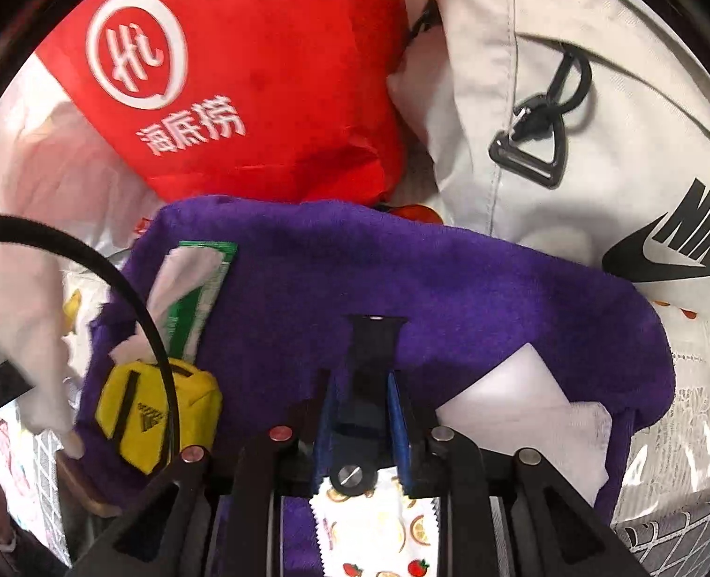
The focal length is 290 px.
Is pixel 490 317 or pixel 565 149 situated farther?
pixel 490 317

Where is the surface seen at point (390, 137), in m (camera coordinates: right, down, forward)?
(0.019, -0.083, 0.143)

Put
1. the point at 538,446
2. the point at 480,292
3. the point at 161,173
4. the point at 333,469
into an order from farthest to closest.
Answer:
the point at 161,173 → the point at 480,292 → the point at 333,469 → the point at 538,446

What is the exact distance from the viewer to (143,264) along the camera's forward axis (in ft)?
0.59

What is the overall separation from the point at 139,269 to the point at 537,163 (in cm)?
25.7

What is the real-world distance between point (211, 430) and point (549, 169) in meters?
0.20

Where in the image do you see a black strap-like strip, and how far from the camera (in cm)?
[373, 347], 14.3 cm

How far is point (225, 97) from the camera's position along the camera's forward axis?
0.358 ft

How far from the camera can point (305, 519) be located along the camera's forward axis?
0.11 meters

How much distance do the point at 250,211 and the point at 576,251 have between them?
7.26 inches

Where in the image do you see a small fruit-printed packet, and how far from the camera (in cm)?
(379, 539), 9.2 cm

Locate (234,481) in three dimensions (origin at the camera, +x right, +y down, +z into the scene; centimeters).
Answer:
(-2.9, 4.5, 5.3)

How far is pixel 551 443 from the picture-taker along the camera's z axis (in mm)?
76

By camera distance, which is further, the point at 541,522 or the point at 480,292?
the point at 480,292

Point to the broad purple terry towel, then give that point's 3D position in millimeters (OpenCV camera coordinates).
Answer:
[449,306], at (48, 9, 143)

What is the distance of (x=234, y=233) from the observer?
18.0 cm

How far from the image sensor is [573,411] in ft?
0.25

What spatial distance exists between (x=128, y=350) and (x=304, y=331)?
11.0cm

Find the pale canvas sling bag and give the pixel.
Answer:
(589,126)

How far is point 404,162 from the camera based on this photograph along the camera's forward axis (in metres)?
0.17

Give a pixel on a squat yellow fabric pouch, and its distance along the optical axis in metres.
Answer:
(153, 413), 0.134 metres

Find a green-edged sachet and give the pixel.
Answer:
(202,291)

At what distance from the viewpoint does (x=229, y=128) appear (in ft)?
0.42
